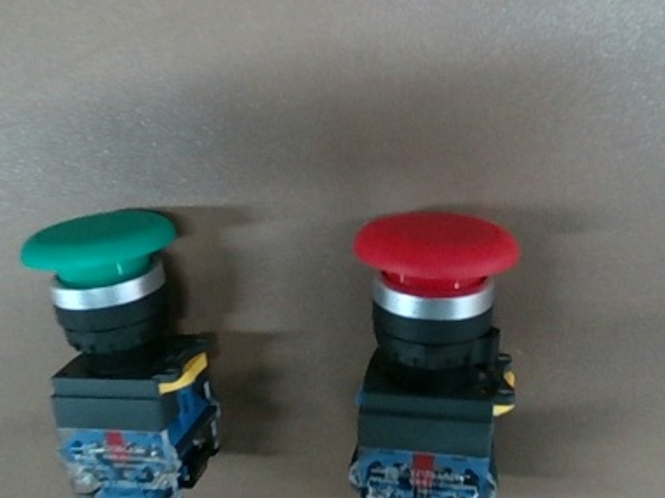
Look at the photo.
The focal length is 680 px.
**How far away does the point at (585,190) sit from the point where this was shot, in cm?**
About 16.8 cm

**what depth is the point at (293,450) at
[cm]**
About 20.8 cm

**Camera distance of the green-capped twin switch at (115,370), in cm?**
About 18.5 cm

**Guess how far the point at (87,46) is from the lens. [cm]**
About 19.1 cm

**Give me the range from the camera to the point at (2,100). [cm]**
About 20.2 cm

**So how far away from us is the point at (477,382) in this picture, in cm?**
About 16.3 cm

